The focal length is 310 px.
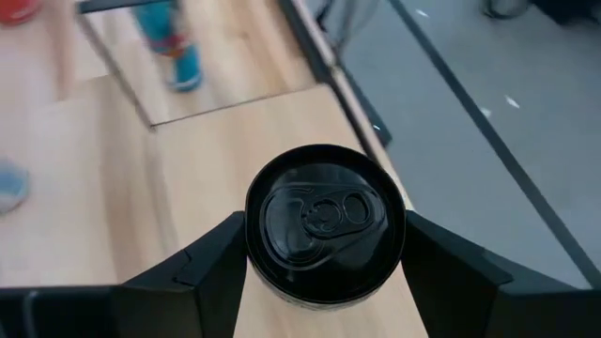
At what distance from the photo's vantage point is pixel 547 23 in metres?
1.838

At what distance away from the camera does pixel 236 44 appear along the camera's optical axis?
0.432 metres

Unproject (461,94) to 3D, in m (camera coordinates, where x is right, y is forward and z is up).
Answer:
(0.837, 1.554, 0.393)

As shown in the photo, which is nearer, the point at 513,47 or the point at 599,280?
the point at 599,280

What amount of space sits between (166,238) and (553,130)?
1.852 m

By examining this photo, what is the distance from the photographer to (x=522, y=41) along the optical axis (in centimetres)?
175.4

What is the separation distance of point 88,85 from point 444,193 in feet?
4.252

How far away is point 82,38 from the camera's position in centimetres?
41.6

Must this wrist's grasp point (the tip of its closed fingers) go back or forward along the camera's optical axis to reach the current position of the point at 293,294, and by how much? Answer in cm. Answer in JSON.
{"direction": "back", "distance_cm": 1.9}

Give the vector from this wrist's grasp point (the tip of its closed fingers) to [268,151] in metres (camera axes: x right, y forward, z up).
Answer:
(-0.041, 0.202, 0.038)

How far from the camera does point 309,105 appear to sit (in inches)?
13.42

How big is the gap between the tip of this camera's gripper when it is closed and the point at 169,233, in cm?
25.4

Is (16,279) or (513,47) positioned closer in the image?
(16,279)

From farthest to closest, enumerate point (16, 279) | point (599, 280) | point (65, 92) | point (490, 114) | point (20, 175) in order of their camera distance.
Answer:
point (490, 114) > point (599, 280) > point (65, 92) > point (20, 175) > point (16, 279)

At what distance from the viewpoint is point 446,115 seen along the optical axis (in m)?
1.484

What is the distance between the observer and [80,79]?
1.269 ft

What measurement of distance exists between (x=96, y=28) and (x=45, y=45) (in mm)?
66

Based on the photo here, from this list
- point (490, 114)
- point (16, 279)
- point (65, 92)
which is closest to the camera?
point (16, 279)

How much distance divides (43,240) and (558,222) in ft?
5.533

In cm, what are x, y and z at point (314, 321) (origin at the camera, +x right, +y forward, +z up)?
(1.3, 24.9, -12.4)

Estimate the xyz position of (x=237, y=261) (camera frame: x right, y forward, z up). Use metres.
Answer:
(-0.017, 0.084, -0.025)

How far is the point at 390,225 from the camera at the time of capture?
0.324ft

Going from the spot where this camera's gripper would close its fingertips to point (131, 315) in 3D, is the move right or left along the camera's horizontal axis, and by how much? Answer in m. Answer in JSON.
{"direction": "left", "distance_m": 0.033}

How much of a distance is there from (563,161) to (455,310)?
5.971 ft

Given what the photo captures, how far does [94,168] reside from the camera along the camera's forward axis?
33.7cm

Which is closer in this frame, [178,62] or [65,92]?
[178,62]

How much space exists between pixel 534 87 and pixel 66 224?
2045 millimetres
